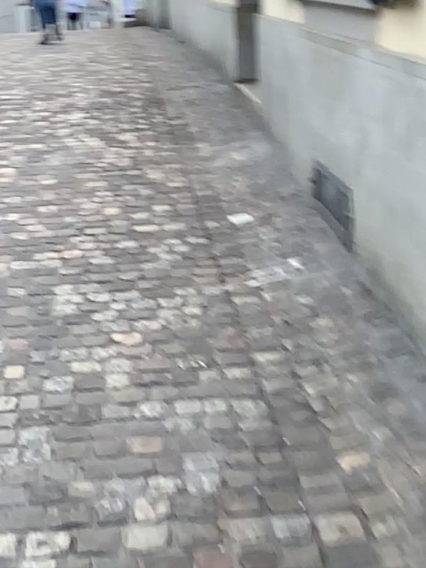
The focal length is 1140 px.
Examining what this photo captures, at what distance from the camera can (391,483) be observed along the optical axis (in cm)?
267

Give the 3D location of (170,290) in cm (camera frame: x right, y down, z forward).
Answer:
(-15, 2, 400)

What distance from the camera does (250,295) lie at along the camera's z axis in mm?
3922

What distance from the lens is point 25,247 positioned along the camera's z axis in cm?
451

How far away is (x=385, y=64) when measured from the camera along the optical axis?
334 centimetres

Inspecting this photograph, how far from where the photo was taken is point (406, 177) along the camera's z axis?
3201mm

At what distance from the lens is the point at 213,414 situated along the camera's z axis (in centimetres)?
307

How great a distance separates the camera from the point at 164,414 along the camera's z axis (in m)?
3.08

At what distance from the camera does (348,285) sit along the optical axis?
3952mm

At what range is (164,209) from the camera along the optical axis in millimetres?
4972
